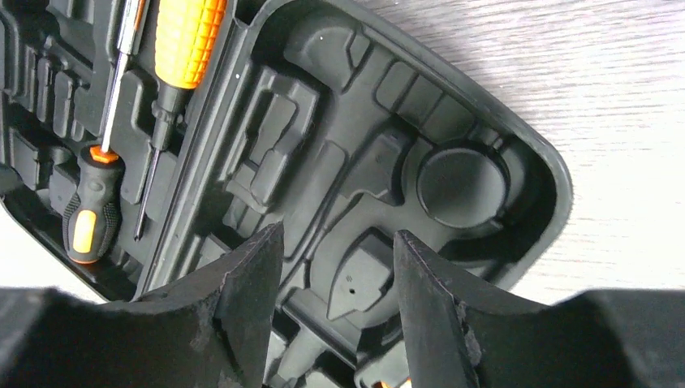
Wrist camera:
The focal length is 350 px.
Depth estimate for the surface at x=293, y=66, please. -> 16.0 centimeters
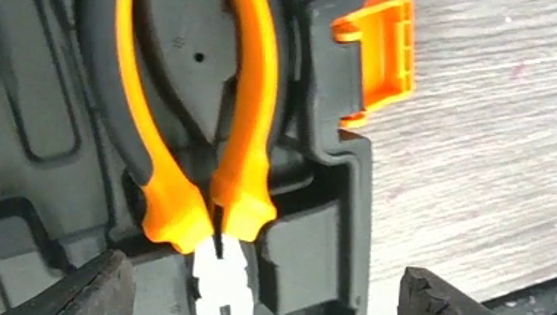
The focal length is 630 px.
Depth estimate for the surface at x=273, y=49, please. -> 18.9 centimeters
